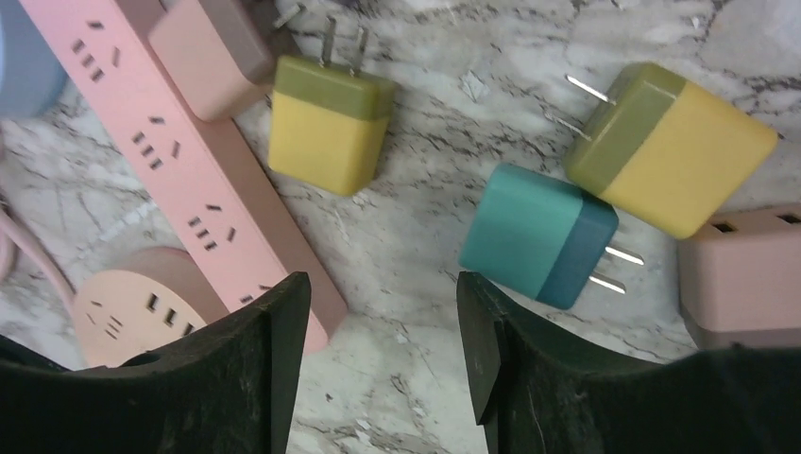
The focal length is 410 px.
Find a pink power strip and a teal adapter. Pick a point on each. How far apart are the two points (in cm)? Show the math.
Pink power strip: at (193, 161), depth ≈ 17.0 cm
Teal adapter: at (543, 227), depth ≈ 14.0 cm
Difference across the image ≈ 13.9 cm
Depth difference = 17.0 − 14.0 = 3.0 cm
Straight-line distance = √(difference across the image² + depth difference²) = √(13.9² + 3.0²) = 14.2 cm
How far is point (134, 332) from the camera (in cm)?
22.0
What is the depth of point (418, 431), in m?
0.225
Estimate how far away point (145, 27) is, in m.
0.162
